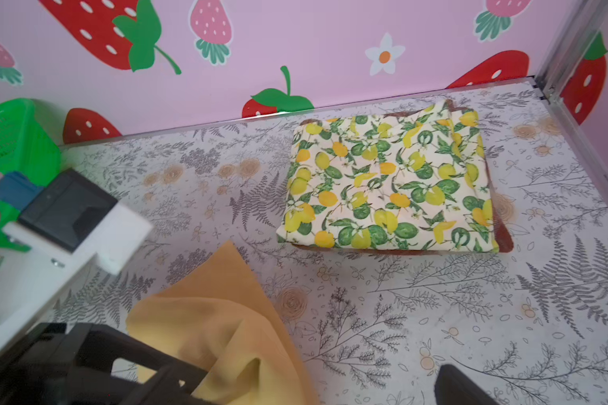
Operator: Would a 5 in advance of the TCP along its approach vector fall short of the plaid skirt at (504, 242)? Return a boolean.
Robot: True
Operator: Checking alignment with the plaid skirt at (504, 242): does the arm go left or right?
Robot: I'd say right.
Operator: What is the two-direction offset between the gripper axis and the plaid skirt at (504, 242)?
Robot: Move 8.6 in to the right and 2.1 in down.
